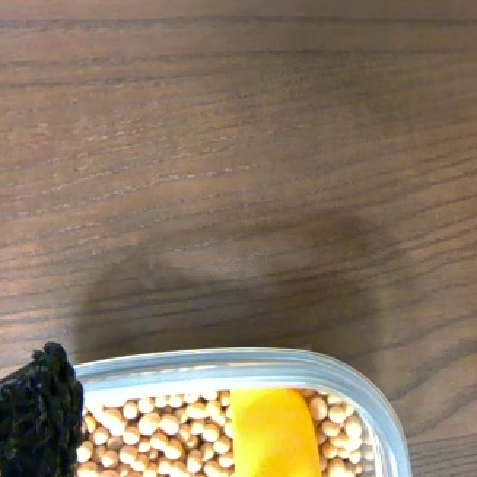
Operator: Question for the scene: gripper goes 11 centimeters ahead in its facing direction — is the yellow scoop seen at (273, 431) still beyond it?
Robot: no
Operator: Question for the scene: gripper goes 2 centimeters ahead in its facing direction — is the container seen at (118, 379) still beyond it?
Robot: yes
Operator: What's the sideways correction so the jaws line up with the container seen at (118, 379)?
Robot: For the container seen at (118, 379): 2.4 inches to the left.
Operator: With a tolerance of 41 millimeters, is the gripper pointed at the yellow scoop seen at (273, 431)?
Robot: no
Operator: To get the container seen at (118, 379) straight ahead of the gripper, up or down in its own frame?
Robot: In the end effector's frame, the vertical direction toward the container seen at (118, 379) is down.
